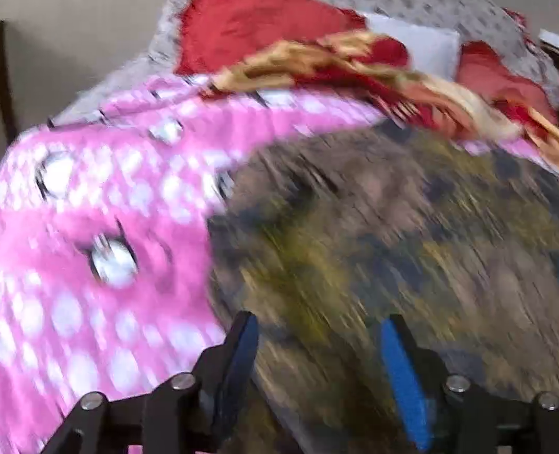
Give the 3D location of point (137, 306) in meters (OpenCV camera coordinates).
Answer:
(-0.082, 0.044, 0.165)

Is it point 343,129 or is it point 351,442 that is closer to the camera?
point 351,442

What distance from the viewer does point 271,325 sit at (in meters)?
0.154

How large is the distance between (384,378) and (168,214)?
17.0 centimetres

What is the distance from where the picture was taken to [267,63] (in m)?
0.304

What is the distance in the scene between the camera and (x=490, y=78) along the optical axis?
2.227ft

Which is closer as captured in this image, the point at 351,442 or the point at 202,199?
the point at 351,442

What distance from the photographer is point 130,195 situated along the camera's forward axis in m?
0.217

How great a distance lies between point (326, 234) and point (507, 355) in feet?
0.475

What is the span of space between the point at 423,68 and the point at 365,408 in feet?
2.503

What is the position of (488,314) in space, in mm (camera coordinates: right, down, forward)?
(135, 57, 170)

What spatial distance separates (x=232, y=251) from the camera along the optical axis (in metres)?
0.177

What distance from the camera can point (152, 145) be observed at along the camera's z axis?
0.243 metres

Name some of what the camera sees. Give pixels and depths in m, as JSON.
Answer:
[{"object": "pink penguin blanket", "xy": [70, 247], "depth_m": 0.180}]

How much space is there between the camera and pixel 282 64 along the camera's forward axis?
11.97 inches

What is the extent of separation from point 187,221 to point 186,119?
11.3 centimetres

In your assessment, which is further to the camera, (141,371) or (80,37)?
(80,37)

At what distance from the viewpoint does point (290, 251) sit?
190 millimetres
